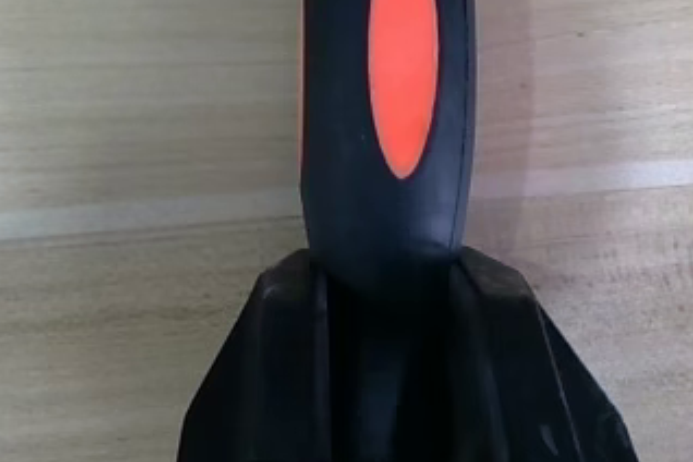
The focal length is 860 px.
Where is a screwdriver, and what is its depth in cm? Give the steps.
Location: (386, 66)
Edge pixels: (301, 77), (473, 77)
Apparent size = 473 - 301 = 172 px
Real size ~ 2.2 cm
Depth = focal length * real size / apparent size = 860 * 2.2 / 172 = 11.0 cm
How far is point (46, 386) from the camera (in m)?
0.120
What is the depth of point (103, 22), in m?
0.127
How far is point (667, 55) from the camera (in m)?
0.136
